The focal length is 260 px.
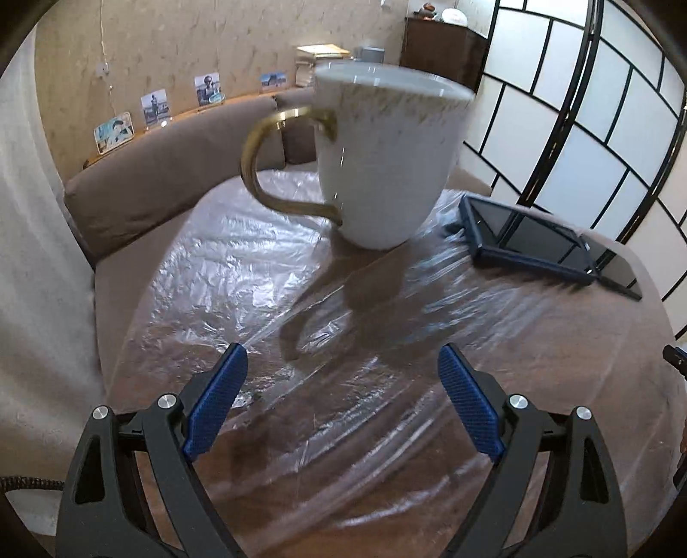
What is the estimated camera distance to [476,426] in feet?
0.232

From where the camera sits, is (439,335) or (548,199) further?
(548,199)

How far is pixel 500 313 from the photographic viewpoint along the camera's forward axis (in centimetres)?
15.4

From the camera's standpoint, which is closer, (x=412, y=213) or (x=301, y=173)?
(x=412, y=213)

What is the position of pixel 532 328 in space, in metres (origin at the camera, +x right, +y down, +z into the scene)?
(0.134, 0.034, 0.148)

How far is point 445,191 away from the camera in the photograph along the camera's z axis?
0.233m

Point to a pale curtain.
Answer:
[39, 279]

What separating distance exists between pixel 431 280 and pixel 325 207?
8.3 centimetres

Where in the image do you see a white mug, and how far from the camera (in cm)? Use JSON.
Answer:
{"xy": [387, 159], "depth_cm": 11.4}

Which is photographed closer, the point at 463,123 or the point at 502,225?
the point at 463,123

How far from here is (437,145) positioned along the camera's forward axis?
0.353 feet

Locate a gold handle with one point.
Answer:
(275,168)

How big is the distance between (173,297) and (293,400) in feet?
0.334

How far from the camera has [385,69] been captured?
5.26 inches

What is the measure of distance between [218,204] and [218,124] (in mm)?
871

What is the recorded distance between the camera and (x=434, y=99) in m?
0.087

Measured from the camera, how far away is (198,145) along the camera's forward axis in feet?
2.605

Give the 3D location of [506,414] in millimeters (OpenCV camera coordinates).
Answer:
(53, 43, 64)

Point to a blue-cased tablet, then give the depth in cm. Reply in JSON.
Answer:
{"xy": [524, 236], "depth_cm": 18.4}

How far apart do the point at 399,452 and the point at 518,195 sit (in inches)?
60.10

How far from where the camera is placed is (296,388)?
12.1cm
